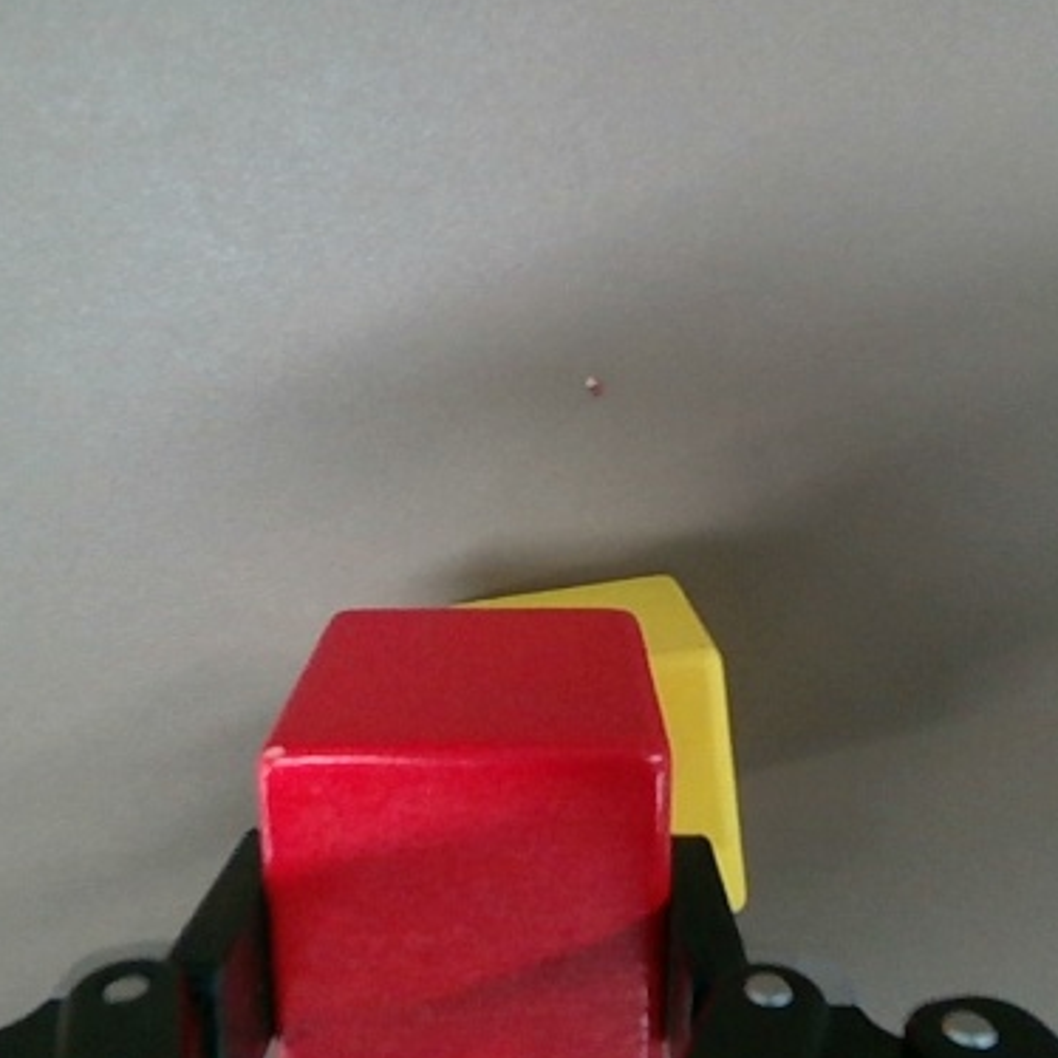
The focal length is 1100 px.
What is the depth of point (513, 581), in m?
0.230
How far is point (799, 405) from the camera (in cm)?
22.6
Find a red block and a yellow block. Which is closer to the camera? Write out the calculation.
Red block: at (462, 768), depth ≈ 13.2 cm
Yellow block: at (683, 654), depth ≈ 18.9 cm
Compare the depths: 13.2 < 18.9
Closer to the camera: red block
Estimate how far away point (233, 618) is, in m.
0.228
